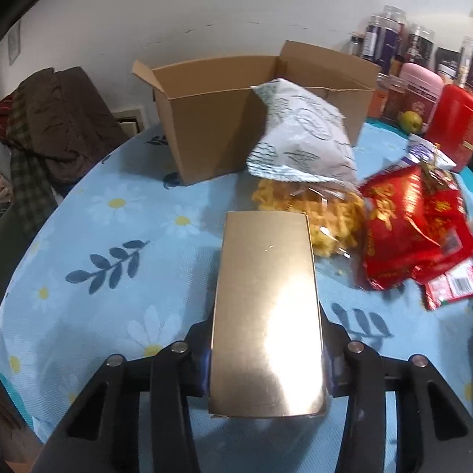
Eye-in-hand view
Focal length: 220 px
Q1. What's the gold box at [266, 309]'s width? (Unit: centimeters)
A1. 4.5cm

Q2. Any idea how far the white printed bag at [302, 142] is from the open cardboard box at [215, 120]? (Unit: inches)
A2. 3.1in

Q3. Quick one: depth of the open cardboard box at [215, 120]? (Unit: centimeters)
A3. 15.4cm

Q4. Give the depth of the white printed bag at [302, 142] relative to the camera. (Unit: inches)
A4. 4.8in

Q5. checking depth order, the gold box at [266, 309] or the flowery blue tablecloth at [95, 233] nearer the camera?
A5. the gold box

